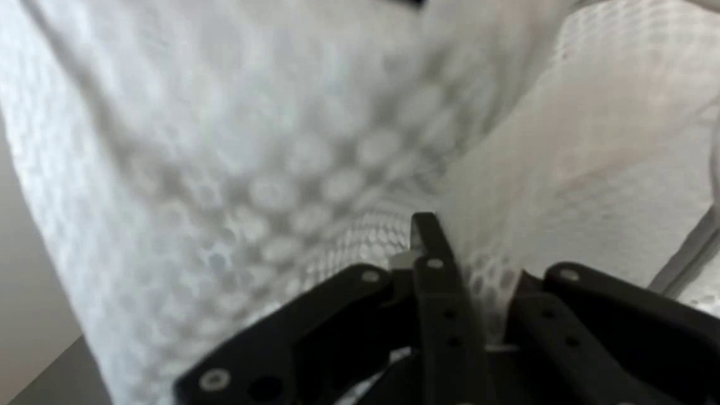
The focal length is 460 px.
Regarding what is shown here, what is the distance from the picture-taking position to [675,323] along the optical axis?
0.101 m

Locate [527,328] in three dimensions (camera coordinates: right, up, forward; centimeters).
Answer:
(3.4, -2.6, 9.5)

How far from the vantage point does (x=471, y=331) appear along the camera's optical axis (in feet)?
0.305

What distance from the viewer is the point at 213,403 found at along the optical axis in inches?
3.18

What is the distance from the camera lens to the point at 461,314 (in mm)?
99

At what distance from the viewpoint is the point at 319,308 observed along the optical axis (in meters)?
0.107

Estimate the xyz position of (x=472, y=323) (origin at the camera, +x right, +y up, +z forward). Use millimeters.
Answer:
(23, -25, 96)

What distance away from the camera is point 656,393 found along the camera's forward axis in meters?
0.080

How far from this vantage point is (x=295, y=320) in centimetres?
10.3

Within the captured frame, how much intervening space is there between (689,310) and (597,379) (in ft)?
0.155

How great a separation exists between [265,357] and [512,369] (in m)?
0.049

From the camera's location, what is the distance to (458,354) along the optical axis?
0.086m

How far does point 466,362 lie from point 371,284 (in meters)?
0.039

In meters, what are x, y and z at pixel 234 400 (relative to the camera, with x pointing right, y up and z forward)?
(-0.022, -0.035, 0.082)

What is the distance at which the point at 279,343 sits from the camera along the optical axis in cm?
9.5
